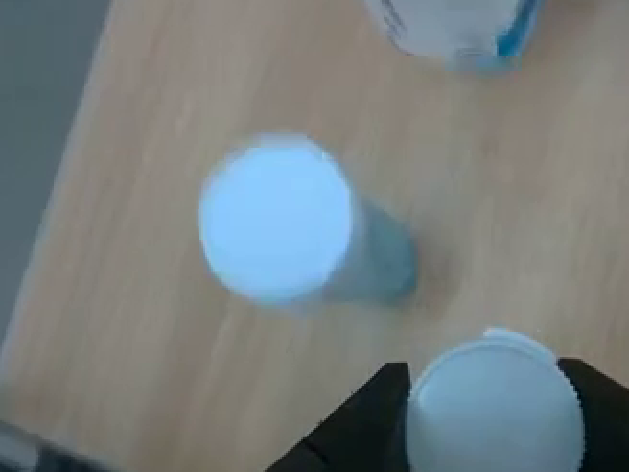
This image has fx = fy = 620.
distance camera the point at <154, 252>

around 175 mm

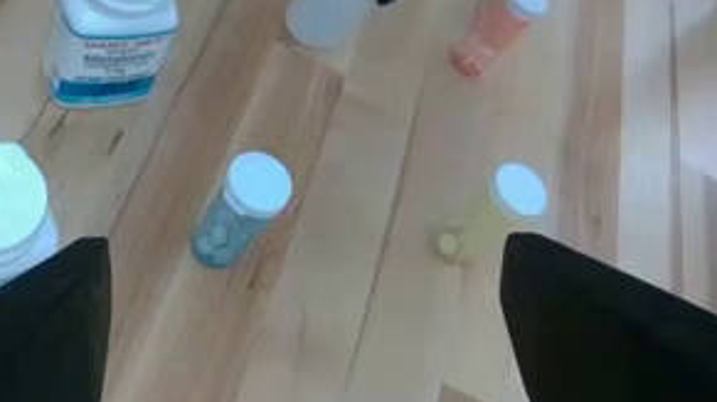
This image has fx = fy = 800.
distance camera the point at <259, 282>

around 364 mm

